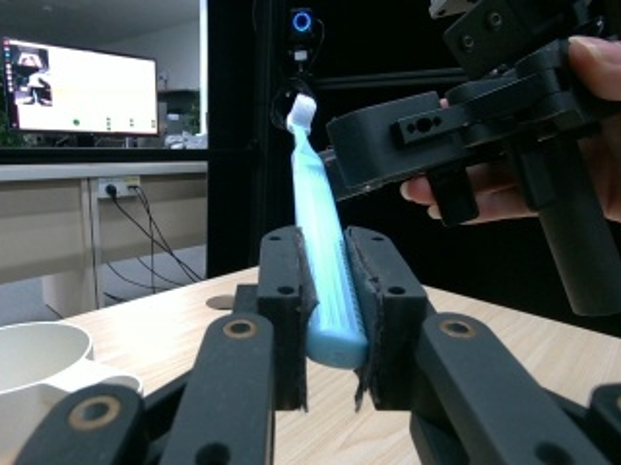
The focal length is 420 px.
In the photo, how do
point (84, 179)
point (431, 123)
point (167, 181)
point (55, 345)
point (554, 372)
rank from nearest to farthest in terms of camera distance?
point (431, 123), point (55, 345), point (554, 372), point (84, 179), point (167, 181)

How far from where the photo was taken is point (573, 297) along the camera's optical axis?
7.78 inches

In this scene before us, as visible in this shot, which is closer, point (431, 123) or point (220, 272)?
point (431, 123)

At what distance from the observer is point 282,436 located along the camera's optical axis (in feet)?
0.964

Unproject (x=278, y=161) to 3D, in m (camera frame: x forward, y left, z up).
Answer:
(1.462, 0.113, 0.247)

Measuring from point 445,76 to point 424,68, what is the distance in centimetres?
7.6

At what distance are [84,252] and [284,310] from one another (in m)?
1.735

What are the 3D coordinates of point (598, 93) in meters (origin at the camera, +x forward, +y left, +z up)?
(0.148, -0.098, 0.047)

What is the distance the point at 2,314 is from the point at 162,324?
6.363 ft

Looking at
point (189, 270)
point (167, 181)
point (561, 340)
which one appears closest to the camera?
point (561, 340)

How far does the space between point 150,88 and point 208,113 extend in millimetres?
683

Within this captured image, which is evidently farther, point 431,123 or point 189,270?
point 189,270

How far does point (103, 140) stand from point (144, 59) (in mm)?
409

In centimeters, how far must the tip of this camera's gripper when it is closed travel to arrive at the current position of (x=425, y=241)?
119.5

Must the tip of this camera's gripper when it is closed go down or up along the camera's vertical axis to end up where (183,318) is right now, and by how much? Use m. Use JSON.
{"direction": "down", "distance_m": 0.092}

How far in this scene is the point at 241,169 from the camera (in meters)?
1.480

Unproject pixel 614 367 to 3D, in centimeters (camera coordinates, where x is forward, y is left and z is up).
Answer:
(41.7, -29.1, -13.0)

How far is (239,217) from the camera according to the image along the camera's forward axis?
152.9cm

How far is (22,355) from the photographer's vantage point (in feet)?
0.752

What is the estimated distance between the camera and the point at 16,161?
96.6 centimetres

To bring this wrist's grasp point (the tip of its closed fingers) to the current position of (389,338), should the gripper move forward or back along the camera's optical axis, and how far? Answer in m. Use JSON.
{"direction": "back", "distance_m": 0.045}

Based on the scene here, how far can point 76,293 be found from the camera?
65.76 inches

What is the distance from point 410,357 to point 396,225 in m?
1.265

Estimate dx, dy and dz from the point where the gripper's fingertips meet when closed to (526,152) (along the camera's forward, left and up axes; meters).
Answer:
(0.052, -0.078, 0.037)

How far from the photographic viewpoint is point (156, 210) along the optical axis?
1707mm

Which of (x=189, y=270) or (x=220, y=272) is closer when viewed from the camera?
(x=220, y=272)

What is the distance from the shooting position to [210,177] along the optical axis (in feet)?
4.754
